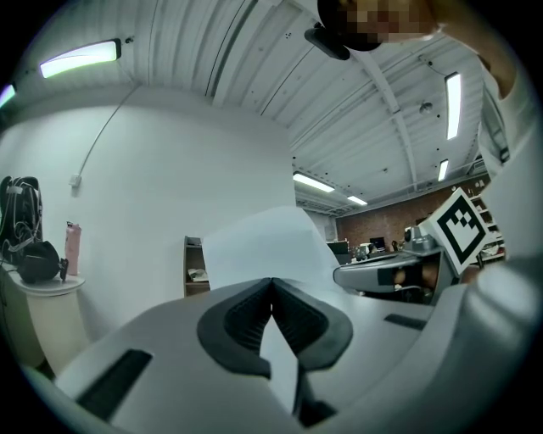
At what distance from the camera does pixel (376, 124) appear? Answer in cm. 135.7 cm
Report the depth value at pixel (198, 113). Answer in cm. 97.1 cm
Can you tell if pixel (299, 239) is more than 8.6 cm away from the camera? yes
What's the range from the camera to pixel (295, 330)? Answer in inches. 2.8 in
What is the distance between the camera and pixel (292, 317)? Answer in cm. 7.5 cm
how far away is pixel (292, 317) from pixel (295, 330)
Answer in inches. 0.4 in
